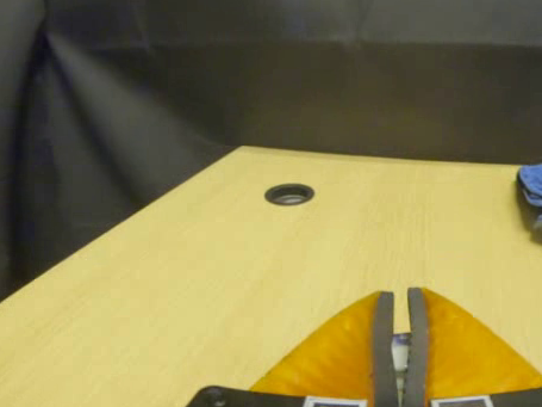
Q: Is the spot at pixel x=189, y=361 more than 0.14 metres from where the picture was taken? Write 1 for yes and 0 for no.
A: 1
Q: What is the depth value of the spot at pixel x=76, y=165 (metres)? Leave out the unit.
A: 0.702
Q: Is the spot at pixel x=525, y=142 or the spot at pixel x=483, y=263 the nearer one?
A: spot at pixel x=483, y=263
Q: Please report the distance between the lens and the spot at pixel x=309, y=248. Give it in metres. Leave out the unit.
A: 0.368
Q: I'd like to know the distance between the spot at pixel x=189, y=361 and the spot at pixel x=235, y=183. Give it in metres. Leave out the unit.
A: 0.317
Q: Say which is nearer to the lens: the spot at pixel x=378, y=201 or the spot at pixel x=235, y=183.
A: spot at pixel x=378, y=201
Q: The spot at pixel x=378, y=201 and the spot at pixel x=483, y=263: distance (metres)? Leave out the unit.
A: 0.164
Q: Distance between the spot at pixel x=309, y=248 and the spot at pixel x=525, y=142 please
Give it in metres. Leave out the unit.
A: 0.338
